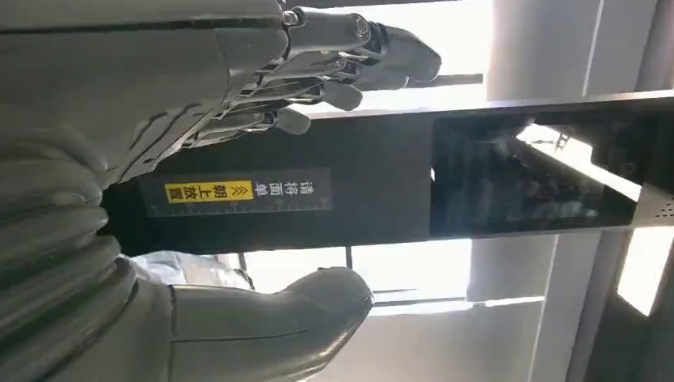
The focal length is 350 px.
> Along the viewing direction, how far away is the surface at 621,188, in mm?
357 mm
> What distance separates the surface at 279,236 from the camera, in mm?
353 mm
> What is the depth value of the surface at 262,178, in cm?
33.3 cm
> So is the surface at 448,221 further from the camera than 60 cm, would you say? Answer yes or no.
no
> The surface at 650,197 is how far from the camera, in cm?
36.0 cm
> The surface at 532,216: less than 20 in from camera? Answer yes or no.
yes
